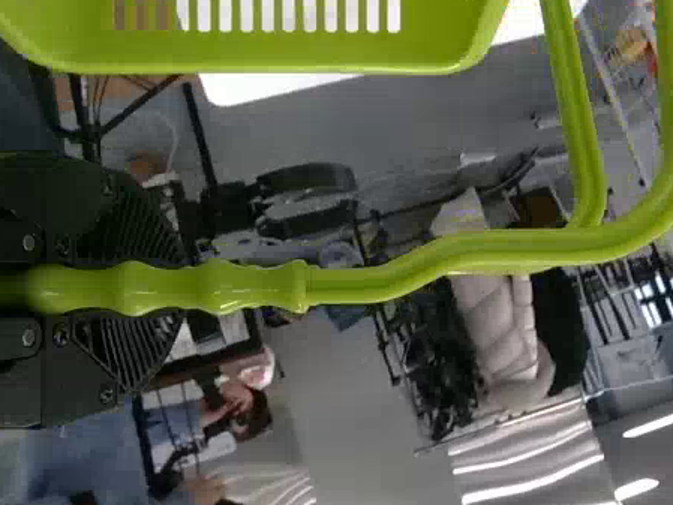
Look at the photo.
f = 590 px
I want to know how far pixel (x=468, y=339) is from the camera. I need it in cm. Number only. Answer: 362.5
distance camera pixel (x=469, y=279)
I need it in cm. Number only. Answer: 349.0
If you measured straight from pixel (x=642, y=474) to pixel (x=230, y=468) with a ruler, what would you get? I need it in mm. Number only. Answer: 4184
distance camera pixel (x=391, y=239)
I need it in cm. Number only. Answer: 379.0
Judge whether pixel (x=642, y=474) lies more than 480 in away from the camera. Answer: no
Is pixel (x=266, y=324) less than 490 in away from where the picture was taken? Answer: yes
